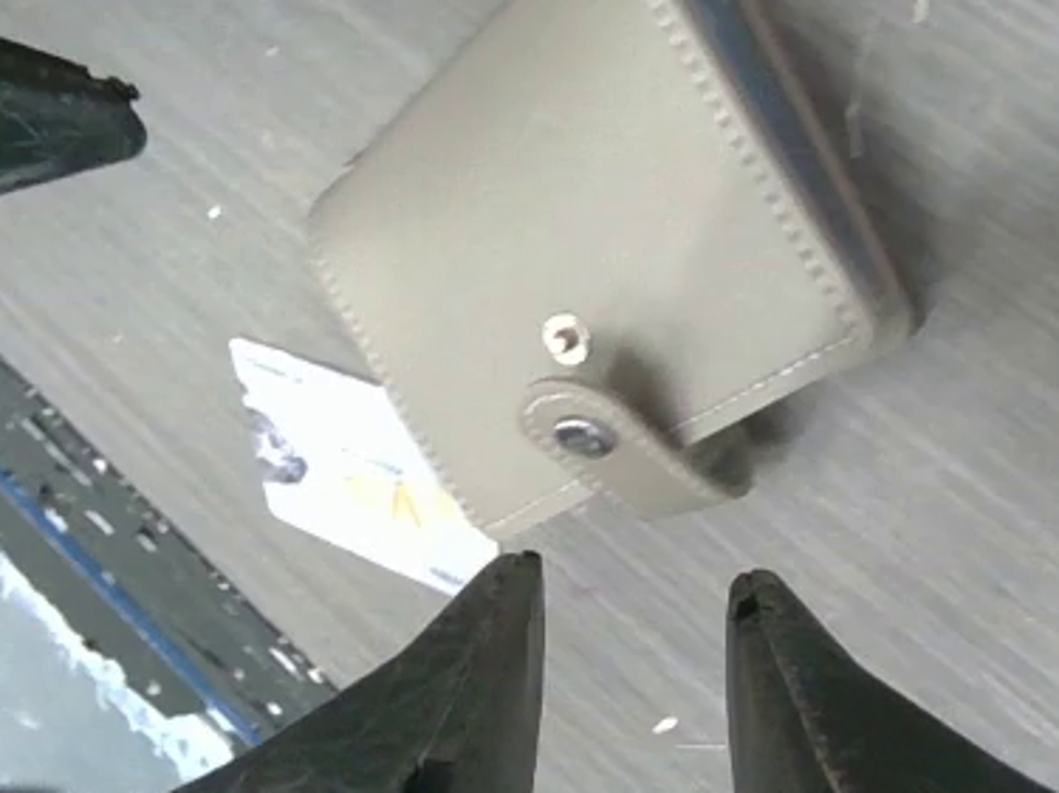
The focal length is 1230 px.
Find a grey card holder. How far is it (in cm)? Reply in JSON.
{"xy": [605, 272], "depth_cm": 19.2}
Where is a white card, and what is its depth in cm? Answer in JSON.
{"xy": [348, 478], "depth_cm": 30.3}
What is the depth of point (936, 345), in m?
0.187
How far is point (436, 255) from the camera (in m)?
0.214
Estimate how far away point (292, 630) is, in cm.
36.0
